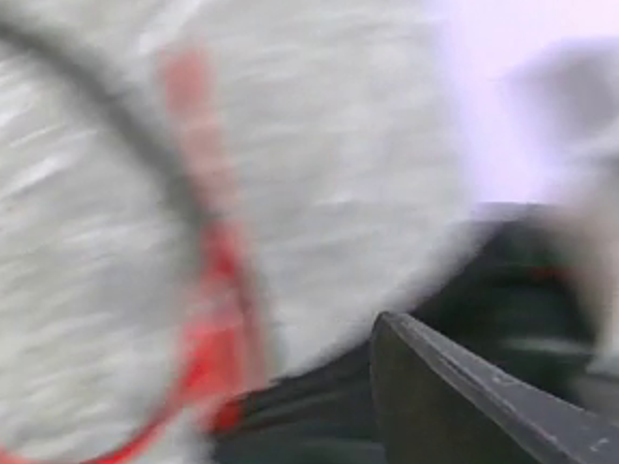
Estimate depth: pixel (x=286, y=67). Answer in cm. about 62.9 centimetres
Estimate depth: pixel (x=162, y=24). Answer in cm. about 52.9 centimetres
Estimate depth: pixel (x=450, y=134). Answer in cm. about 82.0 centimetres
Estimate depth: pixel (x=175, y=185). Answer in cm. about 51.4 centimetres
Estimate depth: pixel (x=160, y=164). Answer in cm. about 50.7 centimetres
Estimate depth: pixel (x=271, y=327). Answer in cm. about 56.5 centimetres
